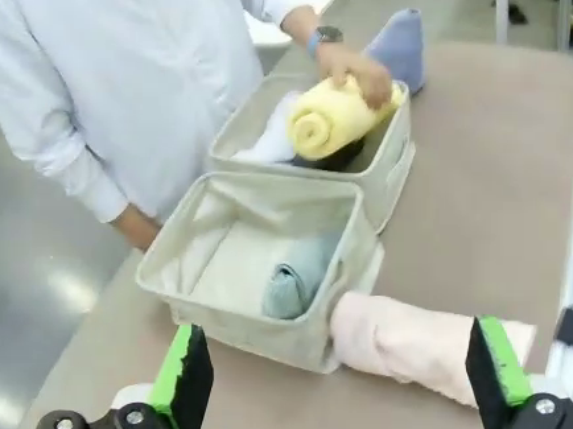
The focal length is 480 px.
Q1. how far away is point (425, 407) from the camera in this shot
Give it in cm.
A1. 54.4

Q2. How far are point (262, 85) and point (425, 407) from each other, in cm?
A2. 60.3

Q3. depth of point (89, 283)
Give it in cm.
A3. 207.4

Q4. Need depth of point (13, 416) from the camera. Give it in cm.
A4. 169.9

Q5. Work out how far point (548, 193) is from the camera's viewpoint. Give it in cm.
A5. 68.8

